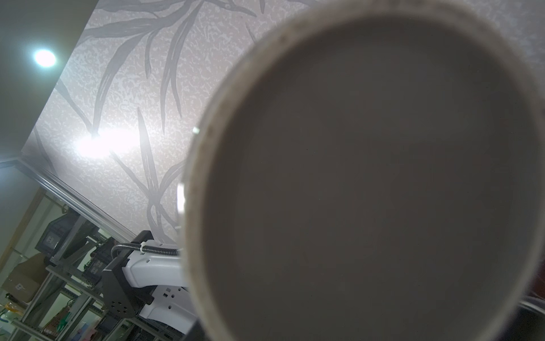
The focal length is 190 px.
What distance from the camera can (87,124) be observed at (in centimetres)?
62.4

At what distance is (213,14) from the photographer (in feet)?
1.80

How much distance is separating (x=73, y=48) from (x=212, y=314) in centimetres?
84.2

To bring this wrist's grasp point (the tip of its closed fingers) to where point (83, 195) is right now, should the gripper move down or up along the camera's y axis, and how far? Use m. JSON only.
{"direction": "down", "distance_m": 0.030}

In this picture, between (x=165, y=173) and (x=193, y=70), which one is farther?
(x=165, y=173)

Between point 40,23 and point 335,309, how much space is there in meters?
0.95

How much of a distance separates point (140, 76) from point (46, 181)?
47.3cm

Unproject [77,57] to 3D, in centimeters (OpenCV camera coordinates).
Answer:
(-56.3, -32.2, 57.6)

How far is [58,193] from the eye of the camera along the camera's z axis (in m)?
0.66

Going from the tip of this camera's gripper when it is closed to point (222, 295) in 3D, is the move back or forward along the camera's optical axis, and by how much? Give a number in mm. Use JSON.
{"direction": "back", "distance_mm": 18}

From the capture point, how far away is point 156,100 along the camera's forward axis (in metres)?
0.61

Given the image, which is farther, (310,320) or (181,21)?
(181,21)

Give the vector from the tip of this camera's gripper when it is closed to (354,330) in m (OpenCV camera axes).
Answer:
(0.047, 0.026, 0.004)

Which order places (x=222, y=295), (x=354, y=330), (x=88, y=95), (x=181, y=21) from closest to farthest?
(x=222, y=295) < (x=354, y=330) < (x=181, y=21) < (x=88, y=95)

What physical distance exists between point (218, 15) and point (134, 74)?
30.4 centimetres

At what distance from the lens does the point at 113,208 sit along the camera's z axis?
698mm

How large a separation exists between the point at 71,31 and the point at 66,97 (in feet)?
0.60

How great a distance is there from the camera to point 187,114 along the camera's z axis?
2.022 feet

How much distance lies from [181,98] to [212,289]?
0.61 m

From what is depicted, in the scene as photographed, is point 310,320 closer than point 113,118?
Yes

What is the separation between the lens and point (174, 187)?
680mm

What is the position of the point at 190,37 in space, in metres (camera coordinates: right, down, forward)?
(-0.220, -0.369, 0.563)

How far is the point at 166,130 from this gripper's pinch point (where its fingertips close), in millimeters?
651

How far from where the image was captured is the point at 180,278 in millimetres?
314

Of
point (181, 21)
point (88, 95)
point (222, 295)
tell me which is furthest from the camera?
point (88, 95)

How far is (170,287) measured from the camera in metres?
0.38

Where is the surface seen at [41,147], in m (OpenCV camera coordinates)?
(-0.753, -0.076, 0.644)
